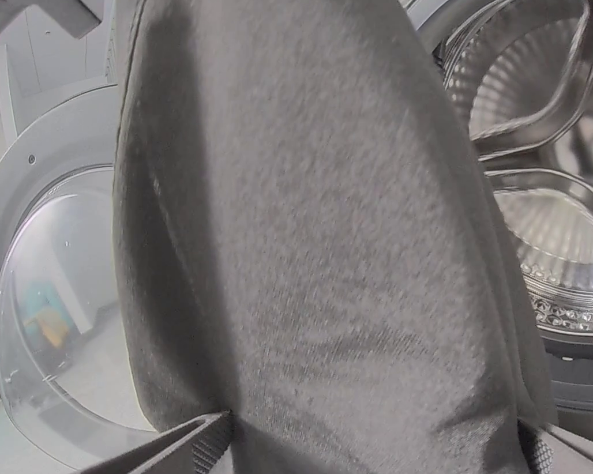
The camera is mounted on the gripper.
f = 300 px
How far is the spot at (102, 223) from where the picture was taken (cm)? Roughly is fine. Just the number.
28
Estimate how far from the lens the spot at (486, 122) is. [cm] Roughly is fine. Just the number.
40
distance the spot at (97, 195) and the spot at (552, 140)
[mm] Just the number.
551
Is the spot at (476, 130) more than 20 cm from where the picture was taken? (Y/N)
Y
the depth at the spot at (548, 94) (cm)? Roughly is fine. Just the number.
30
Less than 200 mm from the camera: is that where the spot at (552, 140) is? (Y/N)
N
